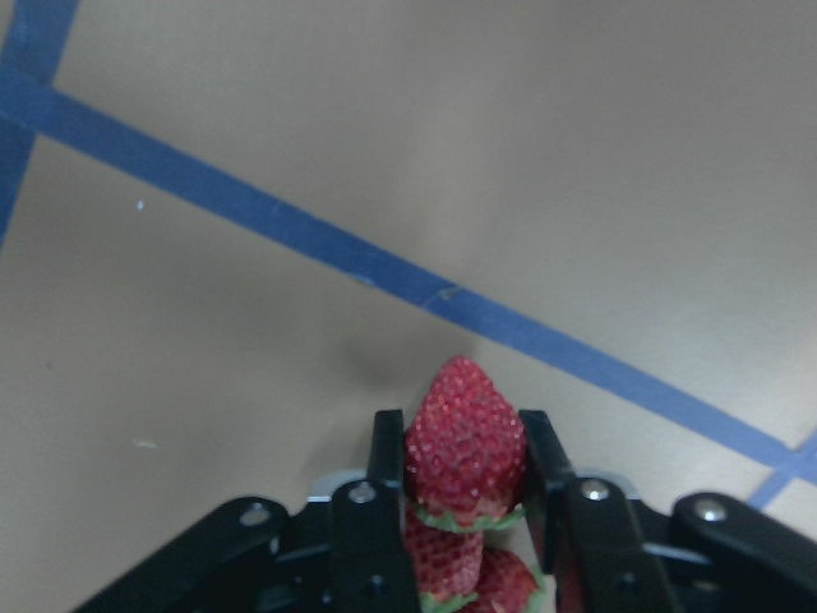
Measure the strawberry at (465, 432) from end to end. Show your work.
Physical size ≈ 4.0 cm
Opposite edges: (465, 358), (465, 530)
Size in the image = 530 - 358 = 172 px
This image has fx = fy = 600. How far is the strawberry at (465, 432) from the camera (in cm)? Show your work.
Distance = focal length * physical size / size in the image = 600 * 4.0 / 172 = 14.0 cm
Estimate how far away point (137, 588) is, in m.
0.088
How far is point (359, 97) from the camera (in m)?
0.127
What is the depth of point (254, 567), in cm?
9.9
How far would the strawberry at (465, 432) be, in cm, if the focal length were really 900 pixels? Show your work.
Distance = focal length * physical size / size in the image = 900 * 4.0 / 172 = 20.9 cm
